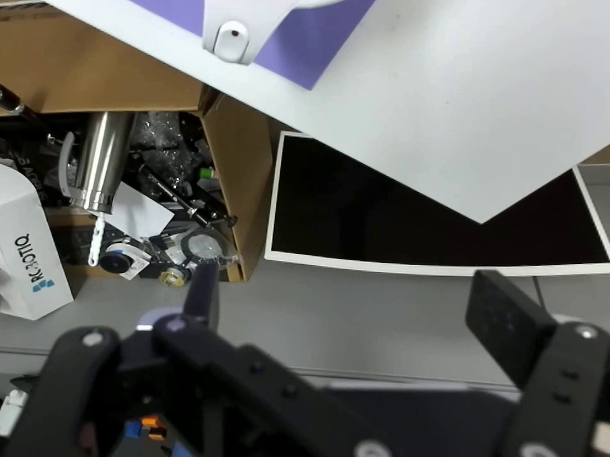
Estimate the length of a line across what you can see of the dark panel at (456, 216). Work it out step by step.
Physical size ≈ 73.9 cm
Opposite edges: (272, 195), (605, 234)
Size in the image = √((605 - 272)² + (234 - 195)²) = 335 px
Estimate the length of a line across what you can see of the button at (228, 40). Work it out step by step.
Physical size ≈ 1.7 cm
Opposite edges: (216, 37), (247, 45)
Size in the image = √((247 - 216)² + (45 - 37)²) = 32 px
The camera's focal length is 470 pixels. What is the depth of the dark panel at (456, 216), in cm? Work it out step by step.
Depth = focal length · physical size / size in the image = 470 · 73.9 / 335 = 103.7 cm
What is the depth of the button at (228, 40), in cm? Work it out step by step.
Depth = focal length · physical size / size in the image = 470 · 1.7 / 32 = 25.0 cm
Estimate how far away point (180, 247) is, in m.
1.124
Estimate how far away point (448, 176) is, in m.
0.538
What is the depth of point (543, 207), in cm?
105.8
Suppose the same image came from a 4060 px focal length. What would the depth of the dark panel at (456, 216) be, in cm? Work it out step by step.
Depth = focal length · physical size / size in the image = 4060 · 73.9 / 335 = 895.6 cm
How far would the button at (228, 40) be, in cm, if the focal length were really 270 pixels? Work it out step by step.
Depth = focal length · physical size / size in the image = 270 · 1.7 / 32 = 14.3 cm
